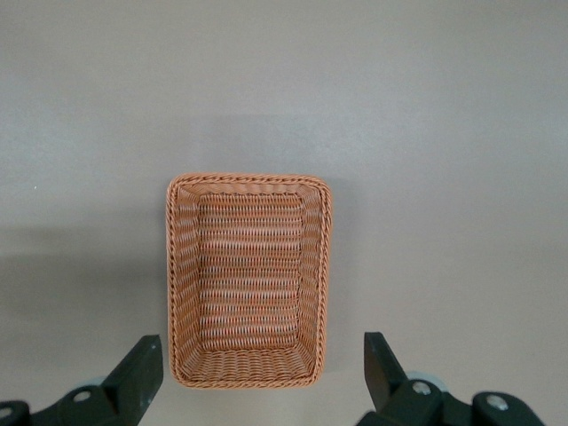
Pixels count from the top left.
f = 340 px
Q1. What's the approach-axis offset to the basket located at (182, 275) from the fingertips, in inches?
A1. It's 15 inches.

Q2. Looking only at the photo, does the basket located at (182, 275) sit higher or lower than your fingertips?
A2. The basket located at (182, 275) is higher in the photo.

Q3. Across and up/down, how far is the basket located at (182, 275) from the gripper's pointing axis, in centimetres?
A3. Move the gripper 15 centimetres to the left and 8 centimetres down.

